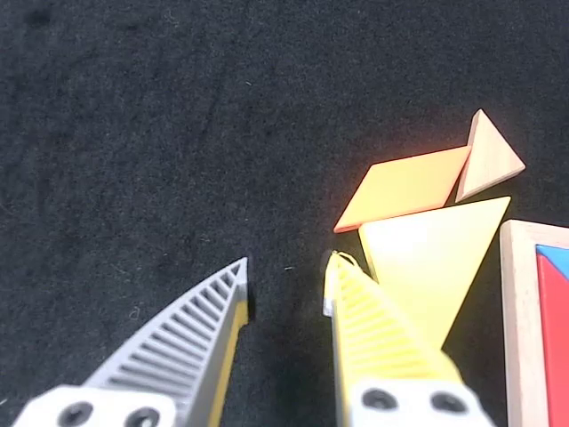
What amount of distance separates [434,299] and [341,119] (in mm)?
92

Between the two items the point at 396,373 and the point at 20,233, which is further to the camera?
the point at 20,233

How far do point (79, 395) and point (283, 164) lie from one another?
13.0 centimetres

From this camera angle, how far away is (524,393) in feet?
0.483

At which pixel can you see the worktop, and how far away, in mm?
(134, 107), 193 mm

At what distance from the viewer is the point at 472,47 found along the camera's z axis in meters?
0.212

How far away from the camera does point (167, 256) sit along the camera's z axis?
168 mm

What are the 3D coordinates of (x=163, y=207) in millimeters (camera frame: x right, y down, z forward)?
(-49, 0, 176)

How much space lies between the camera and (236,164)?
0.604 ft

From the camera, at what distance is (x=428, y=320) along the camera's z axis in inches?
5.79

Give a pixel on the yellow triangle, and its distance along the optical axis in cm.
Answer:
(436, 268), 15.4 cm

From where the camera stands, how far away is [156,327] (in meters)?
0.096

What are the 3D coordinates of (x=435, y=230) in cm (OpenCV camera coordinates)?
(6.3, 0.9, 15.9)

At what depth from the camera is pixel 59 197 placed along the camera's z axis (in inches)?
6.92

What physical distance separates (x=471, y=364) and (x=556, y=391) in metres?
0.029

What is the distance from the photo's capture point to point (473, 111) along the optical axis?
198mm

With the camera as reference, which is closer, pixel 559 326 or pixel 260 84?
pixel 559 326

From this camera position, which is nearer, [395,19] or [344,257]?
[344,257]

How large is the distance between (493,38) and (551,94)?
0.042 metres
